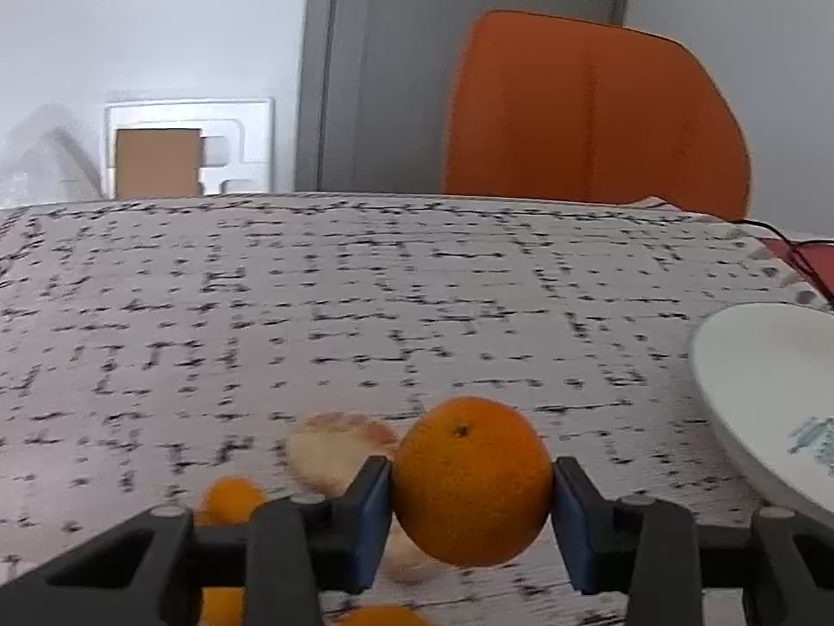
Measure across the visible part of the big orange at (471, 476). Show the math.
Actual span ~ 3.9 cm
Edges: (471, 397), (471, 566)
Span in the image = 566 - 397 = 169 px
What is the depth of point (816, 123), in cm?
106.7
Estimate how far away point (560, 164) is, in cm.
82.8
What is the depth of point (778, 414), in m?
0.336
